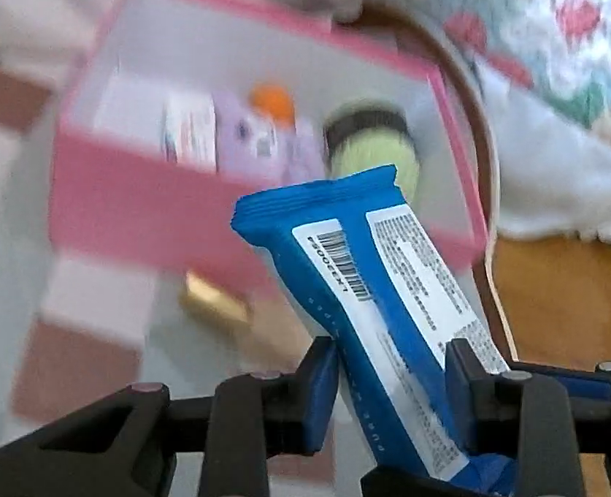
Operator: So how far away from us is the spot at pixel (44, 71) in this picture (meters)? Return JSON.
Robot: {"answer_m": 0.421}
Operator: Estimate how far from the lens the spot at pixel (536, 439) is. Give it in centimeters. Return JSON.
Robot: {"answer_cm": 7.2}
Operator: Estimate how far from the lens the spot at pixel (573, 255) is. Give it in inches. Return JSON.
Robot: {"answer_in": 23.9}
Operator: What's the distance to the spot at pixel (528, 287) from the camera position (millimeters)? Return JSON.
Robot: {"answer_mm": 532}
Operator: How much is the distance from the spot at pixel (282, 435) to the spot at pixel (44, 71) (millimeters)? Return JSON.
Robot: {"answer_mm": 435}
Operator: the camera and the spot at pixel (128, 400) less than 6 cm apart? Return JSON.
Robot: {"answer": false}
